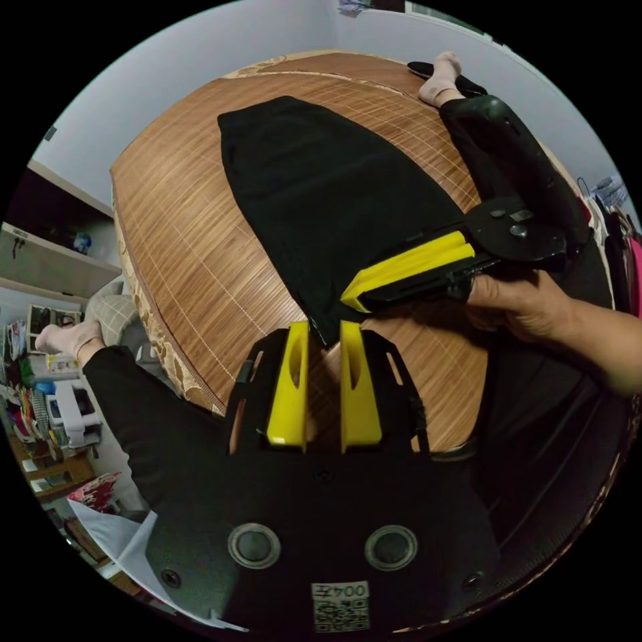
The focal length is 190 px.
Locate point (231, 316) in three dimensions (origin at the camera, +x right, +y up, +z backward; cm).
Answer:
(-15.4, 1.7, -29.1)

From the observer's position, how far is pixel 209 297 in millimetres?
295

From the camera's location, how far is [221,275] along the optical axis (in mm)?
298

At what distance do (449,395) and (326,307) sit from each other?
25.7 cm

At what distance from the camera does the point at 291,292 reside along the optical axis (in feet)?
0.941

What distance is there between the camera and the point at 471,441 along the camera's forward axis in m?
0.256

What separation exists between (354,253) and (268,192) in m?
0.209

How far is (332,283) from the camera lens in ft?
0.922

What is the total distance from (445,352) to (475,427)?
17.7 cm

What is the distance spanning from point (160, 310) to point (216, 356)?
0.176m

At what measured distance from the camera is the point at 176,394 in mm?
319

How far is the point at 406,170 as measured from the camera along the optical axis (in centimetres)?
28.4

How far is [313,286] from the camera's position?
0.924ft

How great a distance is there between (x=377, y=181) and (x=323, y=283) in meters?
0.233

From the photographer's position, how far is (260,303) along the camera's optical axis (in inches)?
11.44

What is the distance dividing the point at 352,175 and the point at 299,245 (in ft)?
0.600

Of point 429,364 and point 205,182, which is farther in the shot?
point 205,182

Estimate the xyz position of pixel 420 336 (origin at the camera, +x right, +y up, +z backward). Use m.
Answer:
(0.150, -0.016, -0.274)

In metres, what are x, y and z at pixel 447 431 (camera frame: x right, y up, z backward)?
(0.220, -0.187, -0.263)
